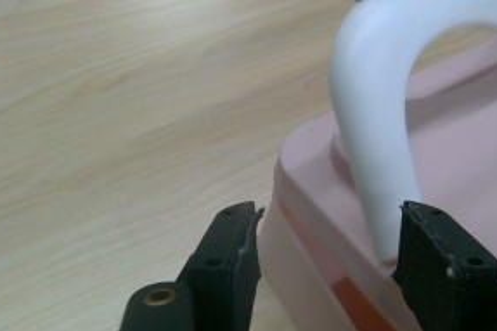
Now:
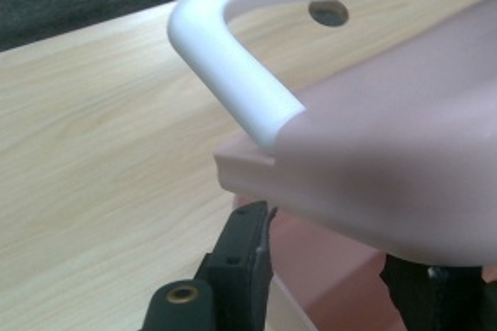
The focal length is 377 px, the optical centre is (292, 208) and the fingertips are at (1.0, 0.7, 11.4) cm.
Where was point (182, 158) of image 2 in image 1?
[206, 127]
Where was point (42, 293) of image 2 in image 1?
[54, 255]
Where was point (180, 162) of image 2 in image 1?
[204, 131]
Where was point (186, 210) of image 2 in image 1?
[206, 182]
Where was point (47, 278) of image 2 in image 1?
[60, 240]
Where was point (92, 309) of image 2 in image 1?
[105, 276]
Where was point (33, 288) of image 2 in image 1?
[45, 249]
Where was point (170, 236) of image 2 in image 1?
[188, 208]
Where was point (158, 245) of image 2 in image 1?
[175, 216]
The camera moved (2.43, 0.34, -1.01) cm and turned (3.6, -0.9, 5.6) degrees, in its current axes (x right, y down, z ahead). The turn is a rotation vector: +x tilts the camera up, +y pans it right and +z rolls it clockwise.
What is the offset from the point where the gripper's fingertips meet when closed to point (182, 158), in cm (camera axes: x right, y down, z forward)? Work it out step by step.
In image 1: (206, 127)
Lens distortion: small
With the camera's turn undone = (206, 127) rotated by (-3.6, 0.9, -5.6) degrees = (207, 160)
Disparity in x = 207 − 182 = 25 px
Pixels from centre = 207 − 292 = -85 px
Depth = (focal length × move right − pixels from centre × move ahead) / disparity = (377 × 2.43 − (-85) × (-1.01)) / 25 = (916.11 − 85.85) / 25 = 830.26 / 25 = 33.2 cm
Right of the camera = (x − centre x) × depth / focal length = (182 − 292) × 33.2 / 377 = -9.7 cm
Down from the camera = (y − centre y) × depth / focal length = (158 − 208) × 33.2 / 377 = -4.4 cm
From the fingertips = (right, down, depth) − fingertips = (-9.7, -4.4, 33.2) − (1.0, 0.7, 11.4) = (-10.7, -5.1, 21.8) cm
Between the fingers? no
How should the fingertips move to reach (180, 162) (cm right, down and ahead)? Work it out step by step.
In image 1: (204, 131)
Lens distortion: small
With the camera's turn undone = (204, 131) rotated by (-3.6, 0.9, -5.6) degrees = (205, 164)
Disparity in x = 205 − 180 = 25 px
Pixels from centre = 205 − 292 = -87 px
Depth = (focal length × move right − pixels from centre × move ahead) / disparity = (377 × 2.43 − (-87) × (-1.01)) / 25 = (916.11 − 87.87) / 25 = 828.24 / 25 = 33.1 cm
Right of the camera = (x − centre x) × depth / focal length = (180 − 292) × 33.1 / 377 = -9.8 cm
Down from the camera = (y − centre y) × depth / focal length = (162 − 208) × 33.1 / 377 = -4.0 cm
From the fingertips = (right, down, depth) − fingertips = (-9.8, -4.0, 33.1) − (1.0, 0.7, 11.4) = (-10.8, -4.7, 21.7) cm
Between the fingers? no
